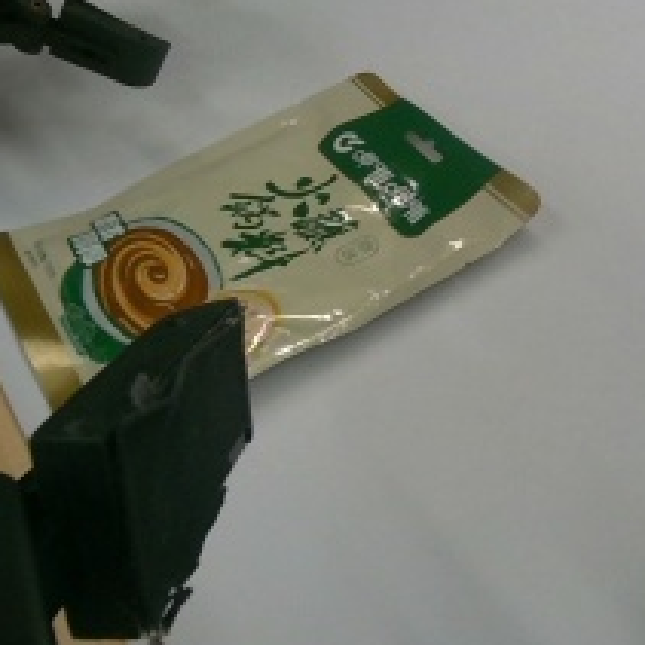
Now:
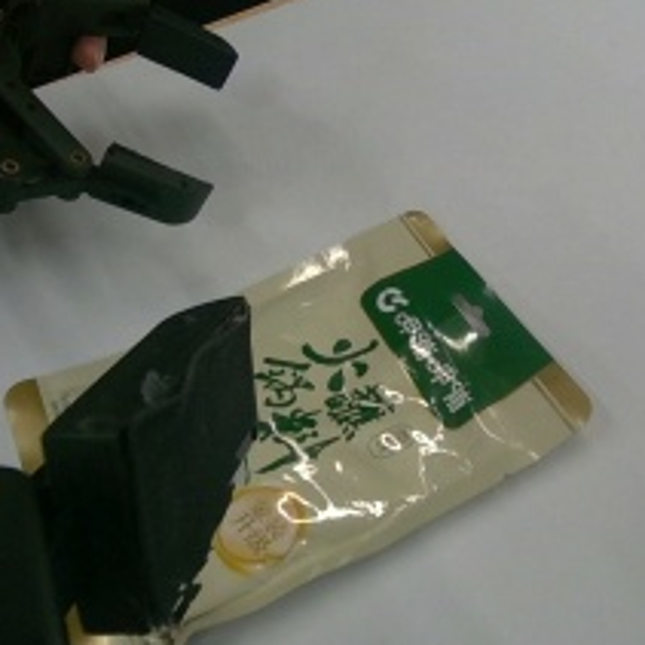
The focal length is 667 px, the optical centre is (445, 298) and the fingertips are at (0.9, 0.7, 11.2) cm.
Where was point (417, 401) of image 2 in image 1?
[378, 219]
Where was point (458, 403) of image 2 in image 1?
[417, 216]
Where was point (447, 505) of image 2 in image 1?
[414, 291]
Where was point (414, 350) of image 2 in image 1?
[372, 179]
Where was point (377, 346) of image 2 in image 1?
[337, 180]
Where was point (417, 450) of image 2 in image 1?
[380, 256]
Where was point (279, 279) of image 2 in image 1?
[240, 137]
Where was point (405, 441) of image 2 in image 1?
[368, 249]
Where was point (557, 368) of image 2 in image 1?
[507, 174]
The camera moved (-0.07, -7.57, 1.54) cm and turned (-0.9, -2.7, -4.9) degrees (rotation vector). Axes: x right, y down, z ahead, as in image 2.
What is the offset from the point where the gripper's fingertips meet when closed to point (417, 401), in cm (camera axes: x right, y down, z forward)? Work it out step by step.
Same point in image 1: (378, 219)
Lens distortion: small
With the camera's turn undone = (378, 219) rotated by (0.9, 2.7, 4.9) degrees = (417, 205)
Disparity in y = 205 - 401 = -196 px
Pixels from centre = 205 - 298 = -93 px
Depth = (focal length * move down - pixels from centre * move ahead) / disparity = (667 * (-7.57) - (-93) * 1.54) / (-196) = (-5049.19 - (-143.22)) / (-196) = -4905.97 / (-196) = 25.0 cm
Right of the camera = (x - centre x) * depth / focal length = (417 - 445) * 25.0 / 667 = -1.0 cm
Down from the camera = (y - centre y) * depth / focal length = (401 - 298) * 25.0 / 667 = 3.9 cm
From the fingertips = (right, down, depth) - fingertips = (-1.0, 3.9, 25.0) - (0.9, 0.7, 11.2) = (-1.9, 3.2, 13.8) cm
Between the fingers? no
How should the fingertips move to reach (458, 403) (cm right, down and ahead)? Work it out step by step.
Same point in image 1: (417, 216)
Lens distortion: small
With the camera's turn undone = (417, 216) rotated by (0.9, 2.7, 4.9) degrees = (456, 205)
Disparity in y = 205 - 403 = -198 px
Pixels from centre = 205 - 298 = -93 px
Depth = (focal length * move down - pixels from centre * move ahead) / disparity = (667 * (-7.57) - (-93) * 1.54) / (-198) = (-5049.19 - (-143.22)) / (-198) = -4905.97 / (-198) = 24.8 cm
Right of the camera = (x - centre x) * depth / focal length = (458 - 445) * 24.8 / 667 = 0.5 cm
Down from the camera = (y - centre y) * depth / focal length = (403 - 298) * 24.8 / 667 = 3.9 cm
From the fingertips = (right, down, depth) - fingertips = (0.5, 3.9, 24.8) - (0.9, 0.7, 11.2) = (-0.4, 3.2, 13.6) cm
Between the fingers? no
